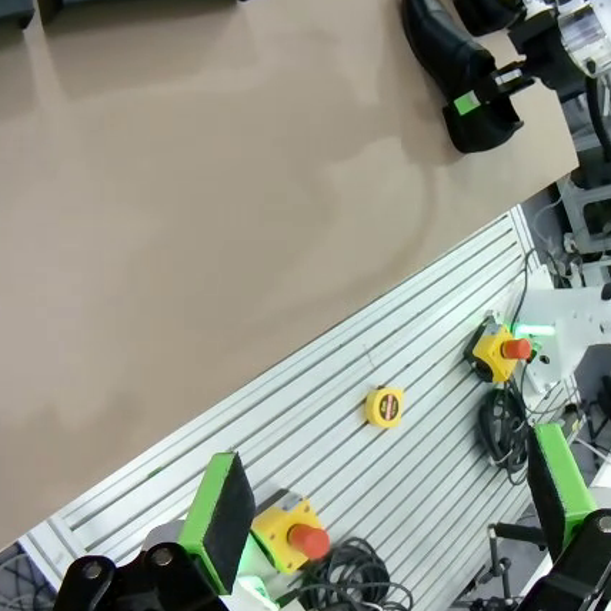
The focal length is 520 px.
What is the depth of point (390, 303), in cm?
80.2
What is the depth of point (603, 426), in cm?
294.3
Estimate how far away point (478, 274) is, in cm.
96.0
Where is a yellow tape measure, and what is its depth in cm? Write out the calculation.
Pixel: (381, 407)
Edge pixels: (383, 387), (383, 428)
Apparent span = 428 - 387 = 41 px
True span ~ 6.1 cm
Distance from the camera = focal length * true span / apparent span = 520 * 6.1 / 41 = 77.4 cm
